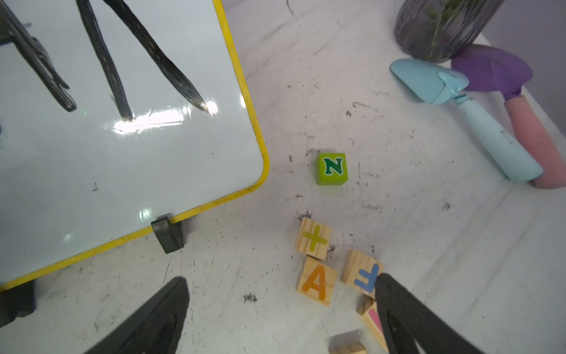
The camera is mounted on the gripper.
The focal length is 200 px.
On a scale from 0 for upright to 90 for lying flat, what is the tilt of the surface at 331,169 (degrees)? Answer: 90
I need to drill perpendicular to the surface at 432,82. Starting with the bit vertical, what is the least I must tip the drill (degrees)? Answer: 28
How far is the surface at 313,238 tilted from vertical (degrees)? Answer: 89
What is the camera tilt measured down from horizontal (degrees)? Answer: 71
